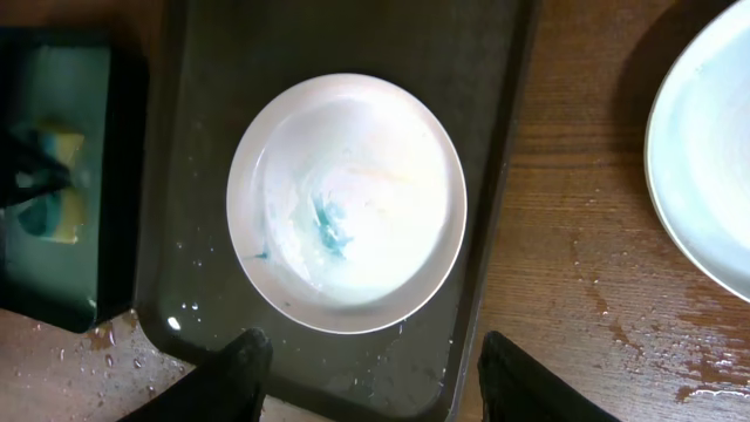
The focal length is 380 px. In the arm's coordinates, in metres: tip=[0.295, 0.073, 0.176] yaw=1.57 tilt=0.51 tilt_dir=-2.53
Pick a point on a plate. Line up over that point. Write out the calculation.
Plate: pixel (347, 188)
Spot straight below the gripper: (451, 256)
Error right in the image ≈ -0.078 m
Error up in the image ≈ 0.048 m
Image right, in the arm's axes = (cos(yaw), sin(yaw)) = (cos(1.57), sin(1.57)) = (0.001, 1.000)
Image up, in the arm's axes = (-sin(yaw), cos(yaw)) = (-1.000, 0.001)
Move = error right × image right + error up × image up = -0.078 × (0.001, 1.000) + 0.048 × (-1.000, 0.001) = (-0.048, -0.078) m
Goal = tip + move = (0.295, 0.073) + (-0.048, -0.078) = (0.247, -0.005) m
Distance to move = √((-0.048)² + (-0.078)²) = 0.092 m
Lined up before the move (within 0.02 m)? 0.092 ≥ 0.02, so no
